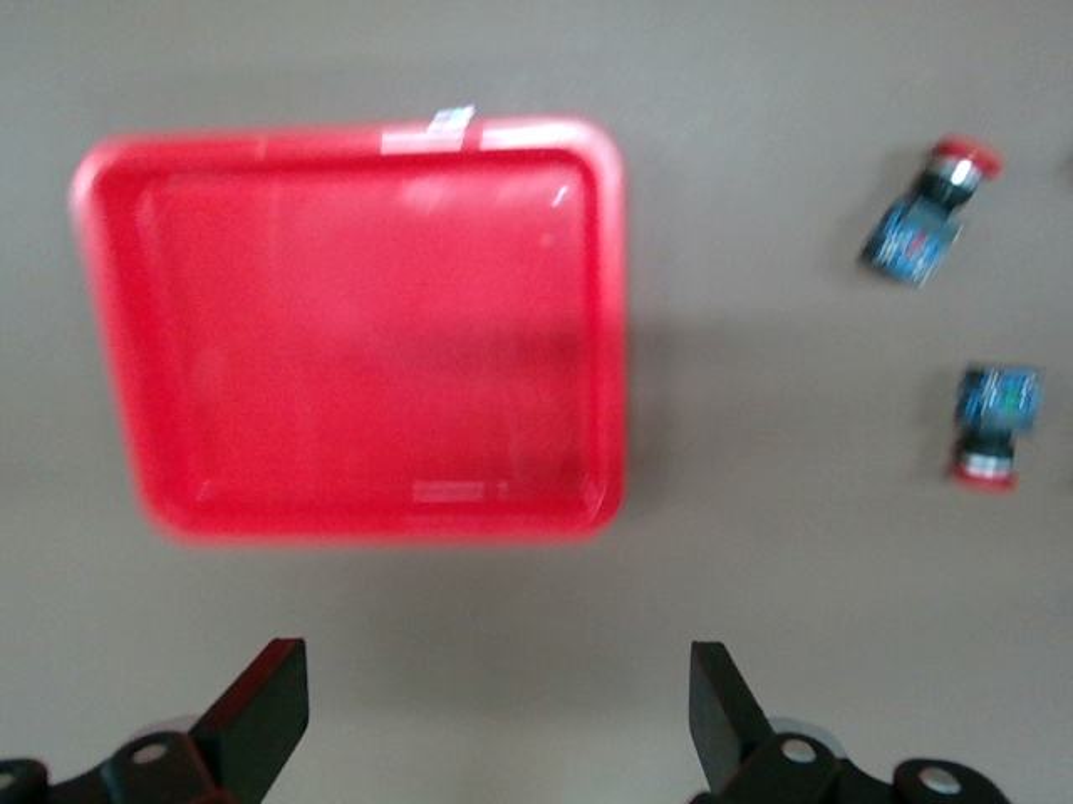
the red tray seen at (362, 322) physical width: 33.0 centimeters
viewer distance to the red tray seen at (362, 322): 42.9 centimeters
